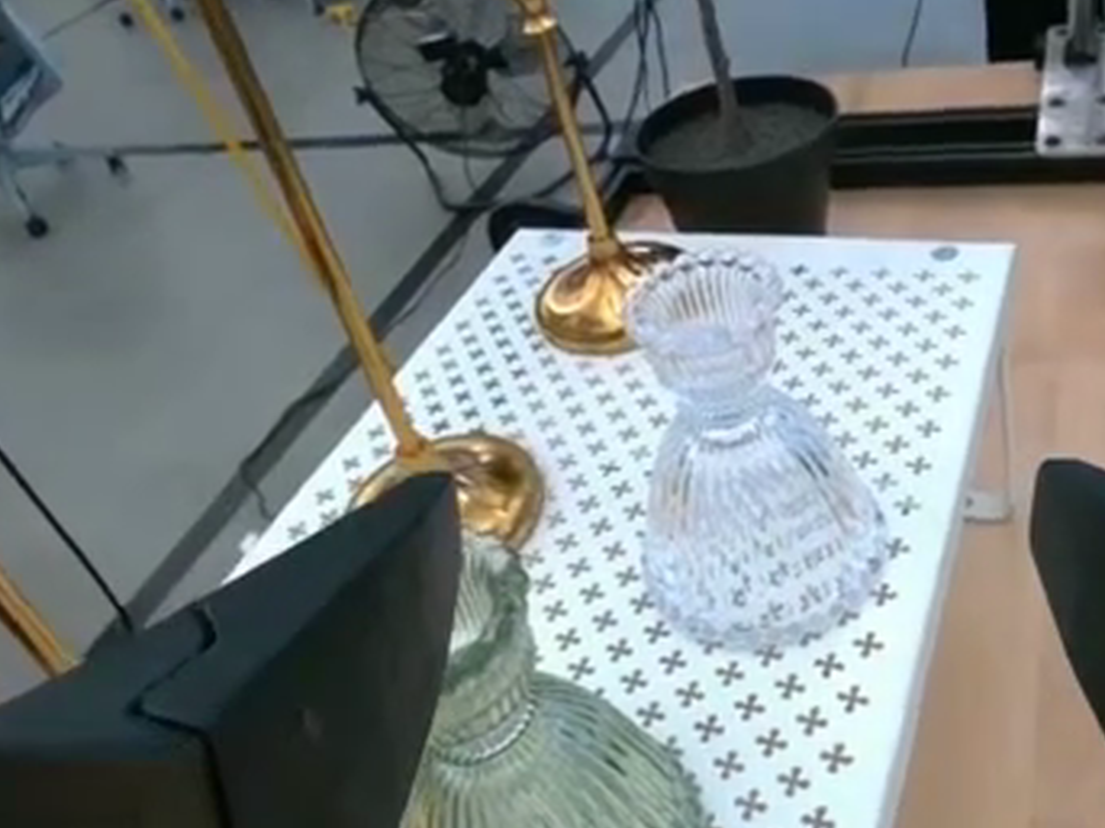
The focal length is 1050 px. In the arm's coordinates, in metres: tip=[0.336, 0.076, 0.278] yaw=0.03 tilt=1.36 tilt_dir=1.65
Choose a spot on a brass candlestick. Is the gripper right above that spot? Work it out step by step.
Brass candlestick: pixel (581, 304)
Spot straight below the gripper: below the picture
Gap right in the picture ≈ -0.061 m
Gap up in the picture ≈ 0.256 m
Picture right, in the arm's axes = (cos(yaw), sin(yaw)) = (cos(0.03), sin(0.03)) = (1.000, 0.030)
Picture up, in the arm's axes = (-sin(yaw), cos(yaw)) = (-0.030, 1.000)
Move = gap right * picture right + gap up * picture up = -0.061 * (1.000, 0.030) + 0.256 * (-0.030, 1.000) = (-0.069, 0.254) m
New position = tip + move = (0.336, 0.076) + (-0.069, 0.254) = (0.267, 0.330) m
Length of the move = sqrt((-0.069)^2 + 0.254^2) = 0.263 m
Lined up (within 0.02 m)? 0.263 >= 0.02, so no
